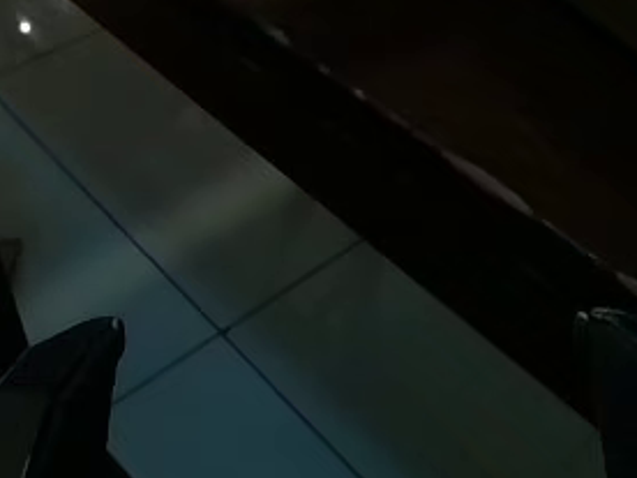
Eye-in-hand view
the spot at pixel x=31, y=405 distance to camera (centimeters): 8.6
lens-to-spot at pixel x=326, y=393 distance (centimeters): 102.1
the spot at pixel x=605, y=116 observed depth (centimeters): 23.6
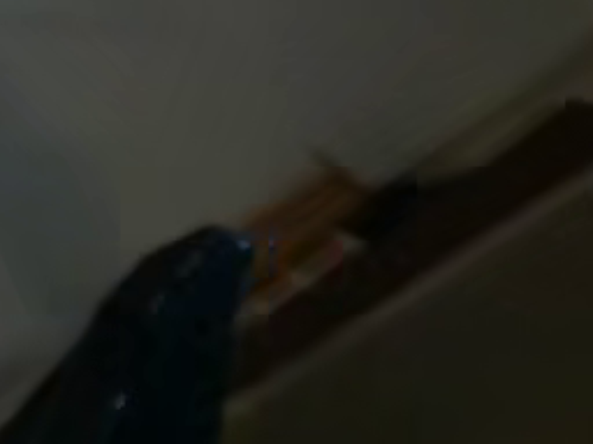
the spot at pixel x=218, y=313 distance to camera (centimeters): 10.1
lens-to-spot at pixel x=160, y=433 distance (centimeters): 8.4
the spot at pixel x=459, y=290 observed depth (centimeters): 40.4
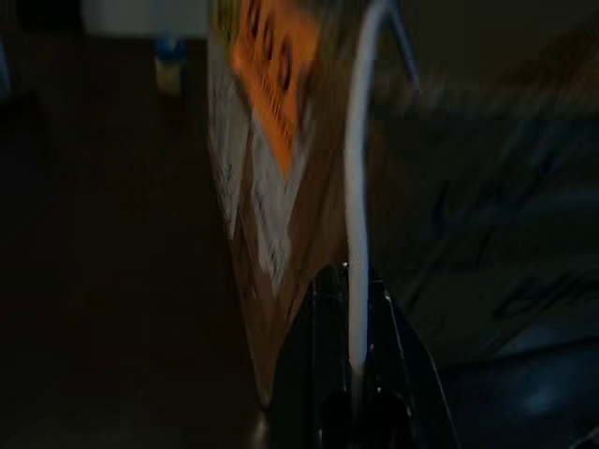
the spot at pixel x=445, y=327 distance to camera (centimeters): 16.7
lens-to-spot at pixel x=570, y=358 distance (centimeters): 25.8
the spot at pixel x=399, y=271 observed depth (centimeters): 11.9
